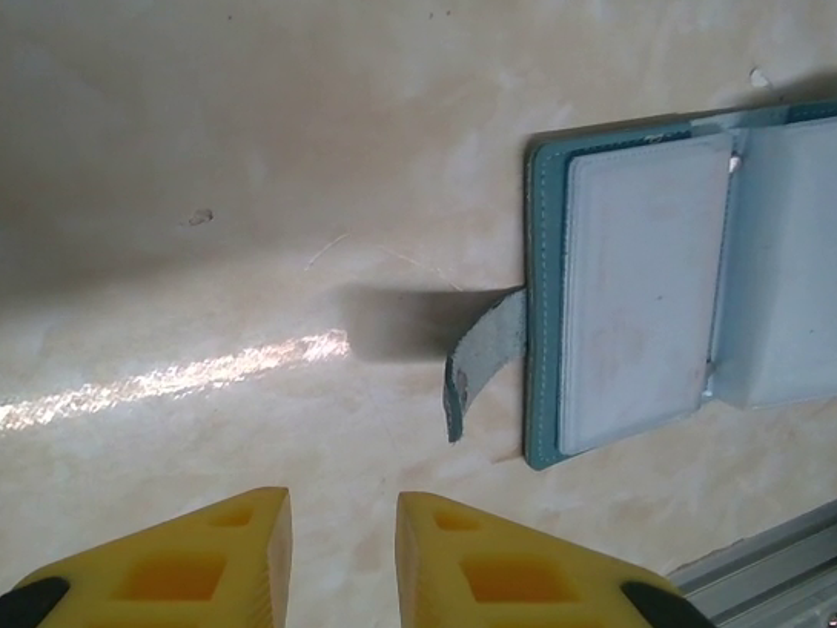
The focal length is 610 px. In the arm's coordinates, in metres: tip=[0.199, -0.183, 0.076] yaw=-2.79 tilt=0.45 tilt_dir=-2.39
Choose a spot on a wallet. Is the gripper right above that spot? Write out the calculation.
Wallet: at (682, 289)
Spot straight below the gripper: (239, 367)
Offset right in the image ≈ 0.140 m
Offset up in the image ≈ 0.009 m
Image right, in the arm's axes = (cos(yaw), sin(yaw)) = (cos(-2.79), sin(-2.79)) = (-0.939, -0.344)
Image up, in the arm's axes = (-sin(yaw), cos(yaw)) = (0.344, -0.939)
Move = offset right · image right + offset up · image up = 0.140 · (-0.939, -0.344) + 0.009 · (0.344, -0.939) = (-0.128, -0.057) m
New position = tip + move = (0.199, -0.183) + (-0.128, -0.057) = (0.071, -0.240) m
Distance to move = √((-0.128)² + (-0.057)²) = 0.140 m
Lined up (within 0.02 m)? 0.140 ≥ 0.02, so no
